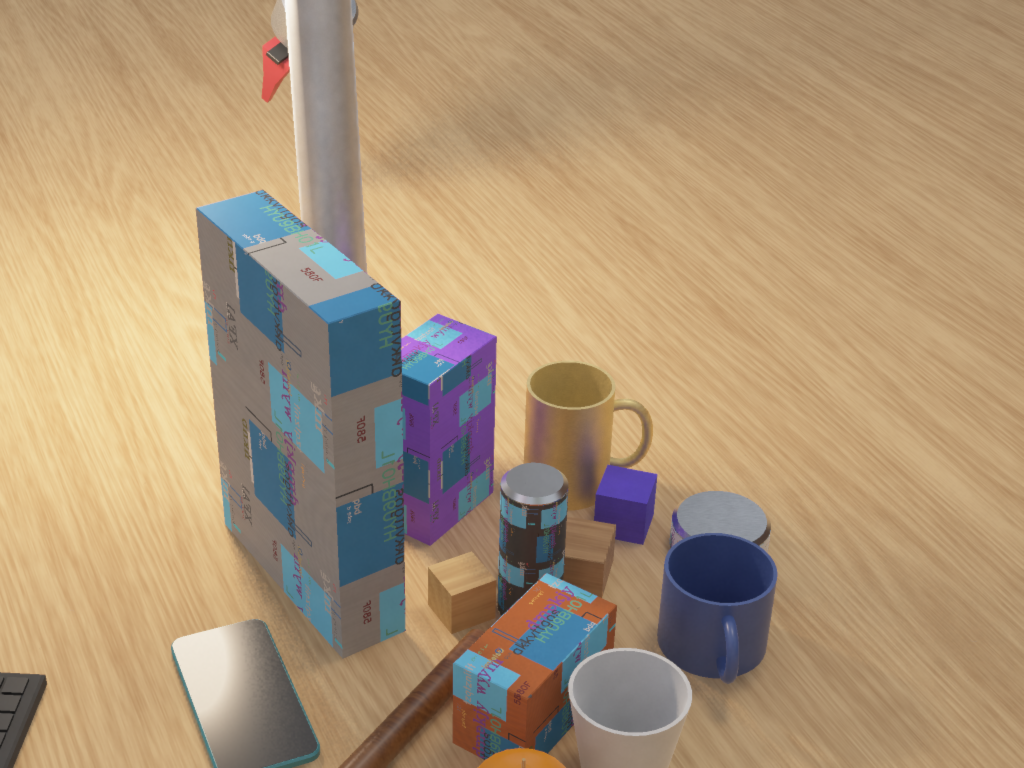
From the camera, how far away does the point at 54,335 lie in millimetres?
1661

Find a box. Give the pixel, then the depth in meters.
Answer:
(307, 416), 1.179 meters

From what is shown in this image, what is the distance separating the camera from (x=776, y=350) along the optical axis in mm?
1672

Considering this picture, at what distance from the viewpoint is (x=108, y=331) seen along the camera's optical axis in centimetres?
167.0

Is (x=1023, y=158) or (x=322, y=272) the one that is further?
(x=1023, y=158)

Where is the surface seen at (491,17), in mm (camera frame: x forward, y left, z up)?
(2453, 31, 560)

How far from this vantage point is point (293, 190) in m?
1.951

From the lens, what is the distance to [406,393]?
131.8 cm

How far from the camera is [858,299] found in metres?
1.765

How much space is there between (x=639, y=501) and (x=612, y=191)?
26.85 inches

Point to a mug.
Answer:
(577,429)

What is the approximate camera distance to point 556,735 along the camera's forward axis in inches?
47.01

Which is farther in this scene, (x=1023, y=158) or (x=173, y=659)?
(x=1023, y=158)

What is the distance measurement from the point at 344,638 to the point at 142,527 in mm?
250

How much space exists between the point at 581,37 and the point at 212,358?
1.244 metres

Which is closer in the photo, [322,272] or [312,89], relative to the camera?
[322,272]

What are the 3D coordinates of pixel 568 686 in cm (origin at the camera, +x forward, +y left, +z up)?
(118.2, -4.2, -22.3)

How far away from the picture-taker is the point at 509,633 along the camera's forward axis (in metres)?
1.180

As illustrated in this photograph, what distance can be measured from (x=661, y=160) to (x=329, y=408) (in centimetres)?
100.7
